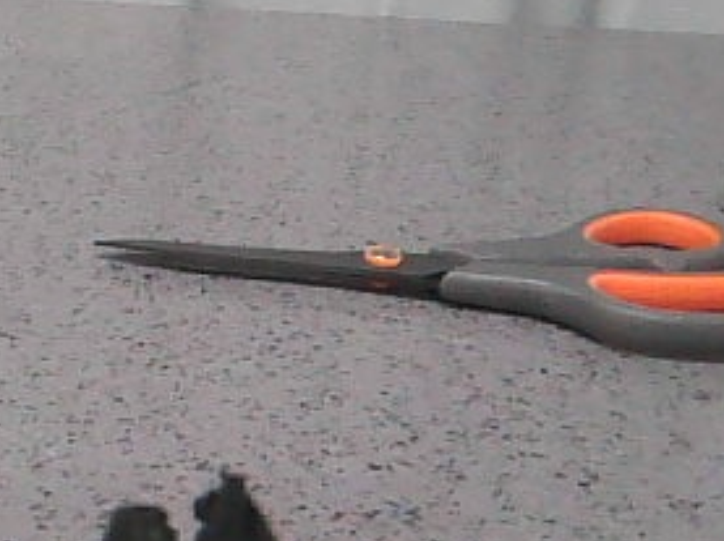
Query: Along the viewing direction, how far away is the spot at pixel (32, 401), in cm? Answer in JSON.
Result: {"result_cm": 29.3}
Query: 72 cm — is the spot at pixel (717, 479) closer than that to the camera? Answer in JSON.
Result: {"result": true}
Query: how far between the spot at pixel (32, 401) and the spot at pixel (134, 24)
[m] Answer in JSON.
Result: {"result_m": 0.323}
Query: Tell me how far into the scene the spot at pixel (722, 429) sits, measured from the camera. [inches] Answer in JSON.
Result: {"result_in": 12.6}
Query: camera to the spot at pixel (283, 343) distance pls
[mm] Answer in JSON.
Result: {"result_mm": 332}
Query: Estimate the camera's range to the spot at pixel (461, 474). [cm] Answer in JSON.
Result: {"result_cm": 28.9}
